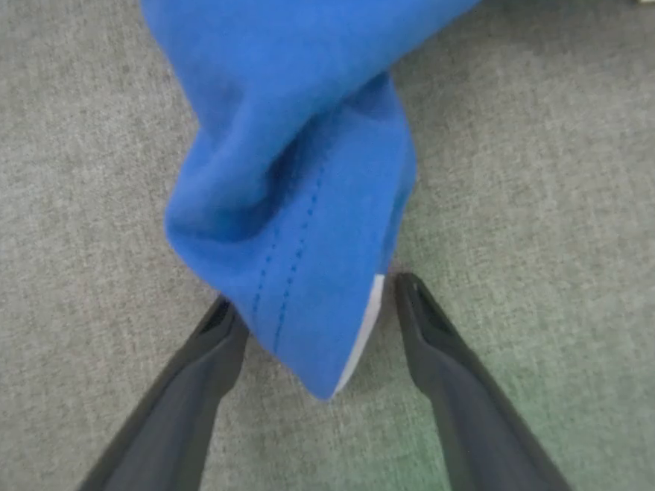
> How far into the scene is the point at x=49, y=441, counting from the camera, in inches?
4.2 inches
> how far away is the point at x=615, y=451 from the camera in this shot
Measure in inches.
3.9 inches
> What is the distance between the camera and the point at x=146, y=345, in inches?
4.1 inches
> Tell me the distance between the point at x=49, y=441 and the point at x=146, y=345. Measure in inches.
1.7 inches
> Find the depth of the point at x=624, y=376. Measure in inches.
4.0 inches
> How far away does the point at x=561, y=100 sit from the point where this was shot, in inches?
4.0 inches
> How far back from the lens is the point at x=522, y=250, in inches?
4.0 inches
> How far from the camera would you say the point at x=539, y=212 is, in inches?
4.0 inches
